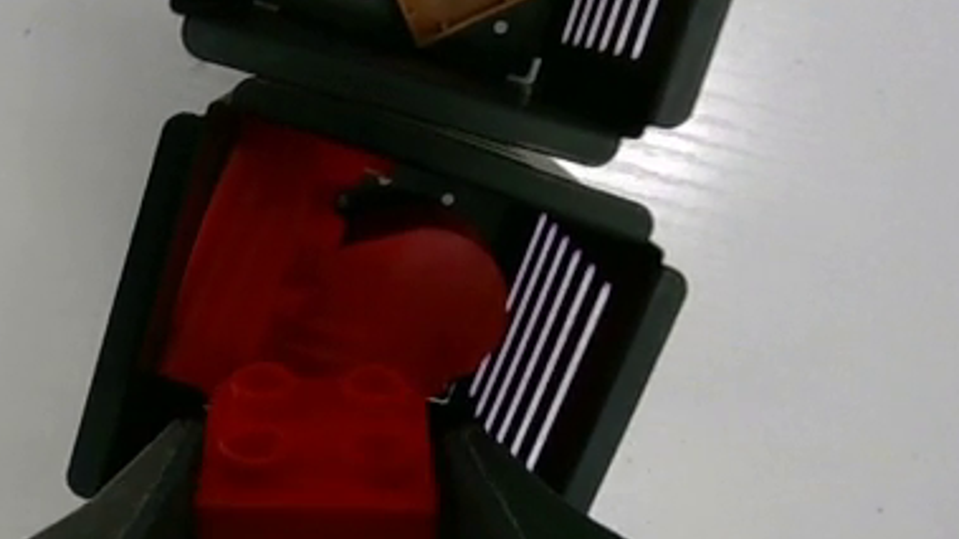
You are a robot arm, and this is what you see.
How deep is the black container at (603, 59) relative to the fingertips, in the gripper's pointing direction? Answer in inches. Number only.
2.8
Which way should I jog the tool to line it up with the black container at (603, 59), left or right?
right
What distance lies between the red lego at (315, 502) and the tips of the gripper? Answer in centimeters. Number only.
2.0
